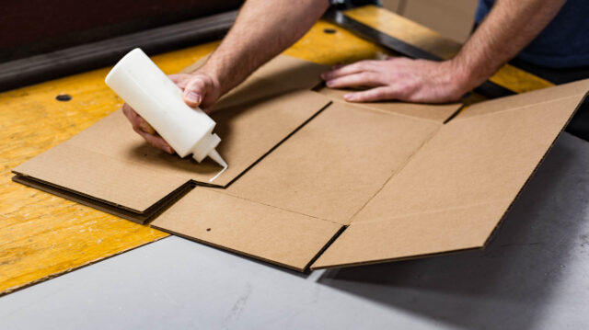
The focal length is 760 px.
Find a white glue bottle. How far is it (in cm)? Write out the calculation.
Pixel: (164, 107)
Opposite edges: (119, 62), (225, 168)
Size in pixels = sqrt((225 - 119)**2 + (168 - 62)**2) = 150 px
True size ~ 19.0 cm
Depth = focal length * true size / size in pixels = 760 * 19.0 / 150 = 96.3 cm
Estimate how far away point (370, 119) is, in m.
1.11
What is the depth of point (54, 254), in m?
0.88
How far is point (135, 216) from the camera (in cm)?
93.0
